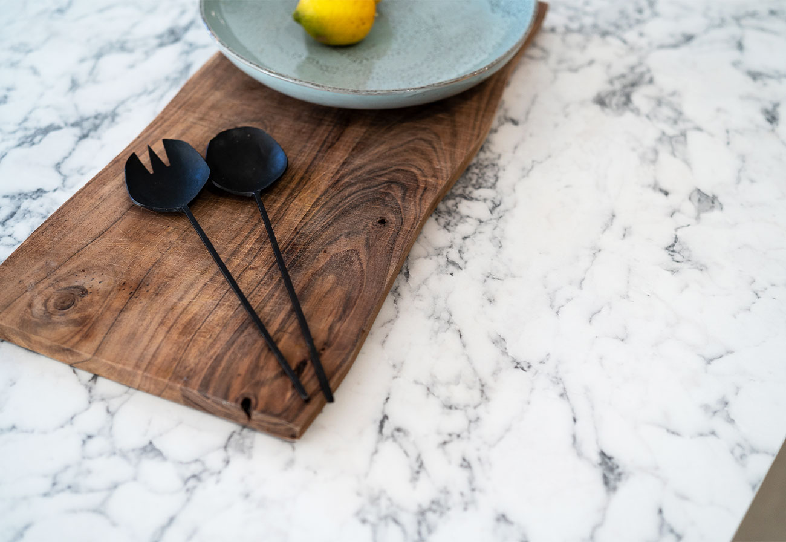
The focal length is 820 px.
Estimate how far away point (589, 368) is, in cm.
59.9
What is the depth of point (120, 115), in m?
0.77
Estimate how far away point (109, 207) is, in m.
0.65
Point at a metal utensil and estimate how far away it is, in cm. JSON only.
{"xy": [250, 178], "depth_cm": 66.5}
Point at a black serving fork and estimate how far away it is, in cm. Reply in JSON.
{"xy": [178, 198], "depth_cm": 64.9}
